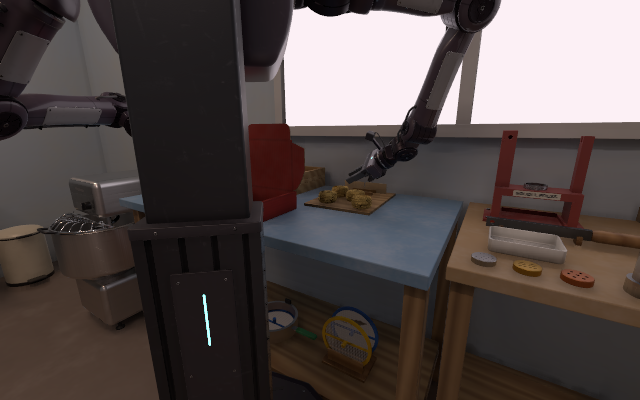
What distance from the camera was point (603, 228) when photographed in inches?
28.96

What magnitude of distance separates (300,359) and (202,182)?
0.929 metres

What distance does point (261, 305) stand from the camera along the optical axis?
0.401 meters

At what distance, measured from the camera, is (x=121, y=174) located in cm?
154.3

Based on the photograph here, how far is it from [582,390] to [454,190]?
2.640ft

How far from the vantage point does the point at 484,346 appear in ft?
3.614

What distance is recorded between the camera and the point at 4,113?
1.600 ft

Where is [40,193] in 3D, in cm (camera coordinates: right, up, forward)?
(-216.6, 5.0, 216.0)

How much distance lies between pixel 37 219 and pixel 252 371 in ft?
8.928

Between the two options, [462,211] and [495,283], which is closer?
[495,283]

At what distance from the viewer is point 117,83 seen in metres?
2.107

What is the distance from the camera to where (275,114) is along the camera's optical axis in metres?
1.345

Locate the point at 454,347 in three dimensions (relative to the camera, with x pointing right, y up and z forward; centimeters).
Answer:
(29.2, -32.0, 60.5)

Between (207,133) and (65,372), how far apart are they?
5.161 ft

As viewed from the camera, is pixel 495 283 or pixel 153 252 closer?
pixel 153 252

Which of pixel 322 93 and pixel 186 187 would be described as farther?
pixel 322 93

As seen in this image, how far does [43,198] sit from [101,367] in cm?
167.8

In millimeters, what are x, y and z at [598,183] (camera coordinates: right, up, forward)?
(827, 49, 827)

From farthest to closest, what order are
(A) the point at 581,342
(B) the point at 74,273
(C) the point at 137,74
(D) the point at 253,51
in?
(B) the point at 74,273 → (A) the point at 581,342 → (D) the point at 253,51 → (C) the point at 137,74

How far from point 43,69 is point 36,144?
56.3 cm

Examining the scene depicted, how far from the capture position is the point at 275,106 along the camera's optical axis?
133.5cm

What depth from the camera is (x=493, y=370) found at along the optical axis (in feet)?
3.263

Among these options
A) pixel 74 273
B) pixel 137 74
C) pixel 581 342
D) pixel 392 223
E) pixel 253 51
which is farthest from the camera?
pixel 74 273
